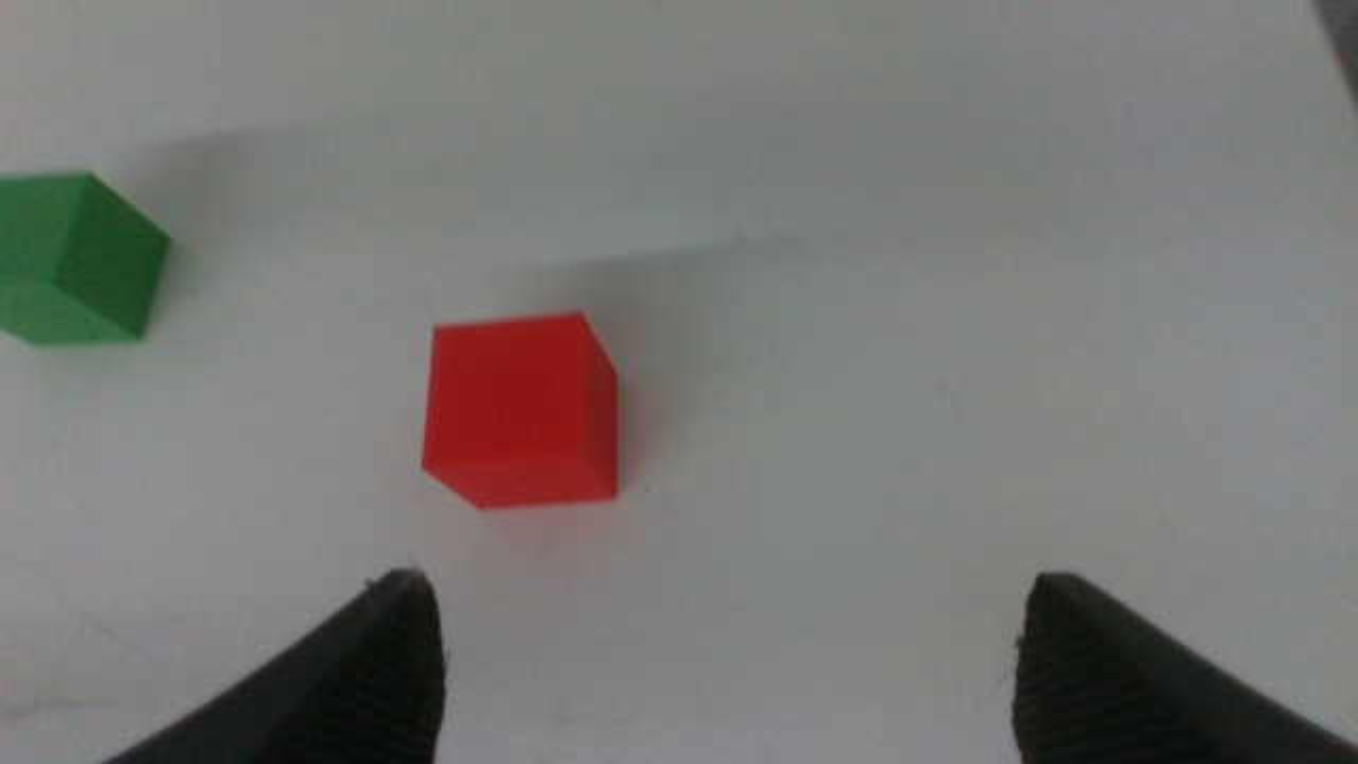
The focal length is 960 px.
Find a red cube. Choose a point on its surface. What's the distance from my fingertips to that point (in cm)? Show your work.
Where the fingertips would meet: at (724, 646), depth ≈ 11.9 cm
Red cube: at (520, 408), depth ≈ 29.5 cm
Ahead = object depth - fingertip depth = 29.5 - 11.9 = 17.6 cm
Right of the fingertips ≈ -5.2 cm
Down from the fingertips ≈ -2.6 cm
Total distance = √(ahead² + right² + down²) = √(17.6² + (-5.2)² + (-2.6)²) = 18.5 cm
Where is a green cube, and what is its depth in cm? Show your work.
Location: (77, 259)
Edges: (84, 172), (84, 344)
Size in pixels = 344 - 172 = 172 px
Actual size ≈ 6.9 cm
Depth = focal length · actual size / size in pixels = 960 · 6.9 / 172 = 38.5 cm
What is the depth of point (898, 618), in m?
0.297
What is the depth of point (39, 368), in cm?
39.8
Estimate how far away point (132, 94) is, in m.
0.456
